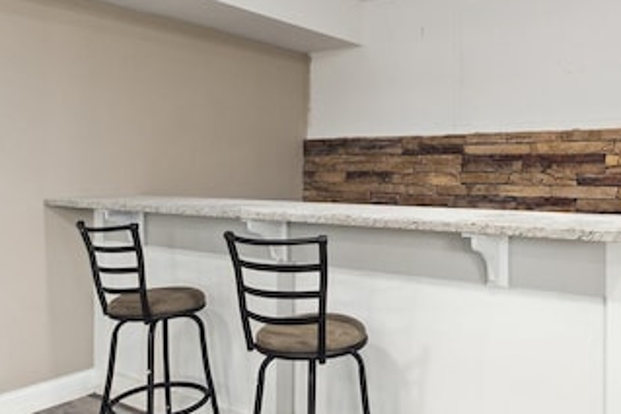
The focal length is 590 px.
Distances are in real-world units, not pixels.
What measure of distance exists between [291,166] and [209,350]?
2185mm

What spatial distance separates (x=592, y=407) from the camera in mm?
1783

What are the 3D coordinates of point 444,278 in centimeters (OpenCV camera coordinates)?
(49, 26, 212)

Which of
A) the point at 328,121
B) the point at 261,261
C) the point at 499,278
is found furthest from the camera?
the point at 328,121

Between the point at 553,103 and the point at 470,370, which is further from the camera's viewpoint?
the point at 553,103

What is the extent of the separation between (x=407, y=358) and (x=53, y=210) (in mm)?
2230

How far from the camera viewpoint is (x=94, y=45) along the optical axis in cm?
366

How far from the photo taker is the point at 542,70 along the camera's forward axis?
11.7 ft

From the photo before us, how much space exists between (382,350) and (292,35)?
2708 mm

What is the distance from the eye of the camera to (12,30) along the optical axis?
3.35 meters

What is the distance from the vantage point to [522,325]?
1.93 meters

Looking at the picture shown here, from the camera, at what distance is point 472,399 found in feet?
6.83

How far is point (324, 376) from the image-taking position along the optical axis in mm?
2530

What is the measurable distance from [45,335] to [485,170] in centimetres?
272

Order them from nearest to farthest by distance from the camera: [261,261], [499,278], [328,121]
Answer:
[499,278]
[261,261]
[328,121]

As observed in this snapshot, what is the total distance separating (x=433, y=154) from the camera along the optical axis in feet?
13.6

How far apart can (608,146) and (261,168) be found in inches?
100.0

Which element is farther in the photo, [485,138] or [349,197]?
[349,197]

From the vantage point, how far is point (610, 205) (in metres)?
3.25

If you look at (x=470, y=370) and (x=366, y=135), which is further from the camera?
(x=366, y=135)

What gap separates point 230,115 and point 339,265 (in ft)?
7.44

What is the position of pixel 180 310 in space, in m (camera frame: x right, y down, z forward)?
(-0.52, 0.42, 2.70)

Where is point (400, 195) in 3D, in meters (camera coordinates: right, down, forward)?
(0.68, -0.09, 4.38)
